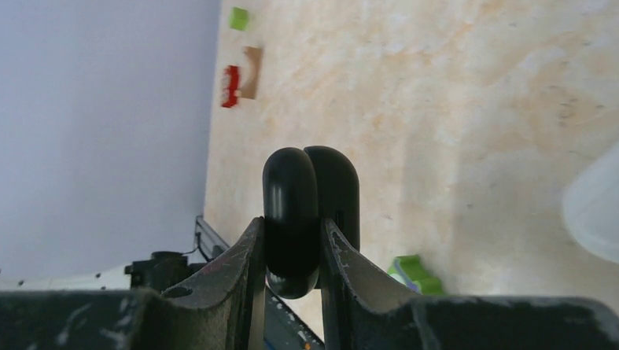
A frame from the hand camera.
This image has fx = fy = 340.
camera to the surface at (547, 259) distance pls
Approx. 16.2 cm.

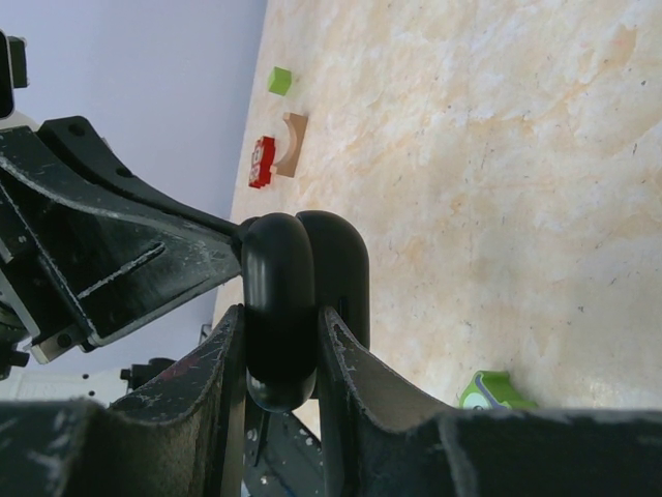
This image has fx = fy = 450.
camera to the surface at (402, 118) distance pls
Approx. 36.3 cm.

